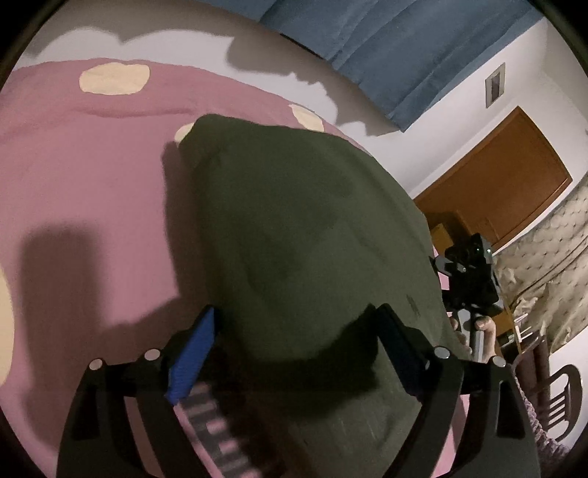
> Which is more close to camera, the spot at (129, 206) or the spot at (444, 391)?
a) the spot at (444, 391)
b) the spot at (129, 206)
a)
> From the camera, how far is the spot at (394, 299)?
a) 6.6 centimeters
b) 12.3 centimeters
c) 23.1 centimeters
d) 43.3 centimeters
b)
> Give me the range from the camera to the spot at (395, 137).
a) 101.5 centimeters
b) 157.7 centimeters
a)
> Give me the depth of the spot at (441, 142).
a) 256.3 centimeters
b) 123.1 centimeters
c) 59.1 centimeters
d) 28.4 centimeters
b)
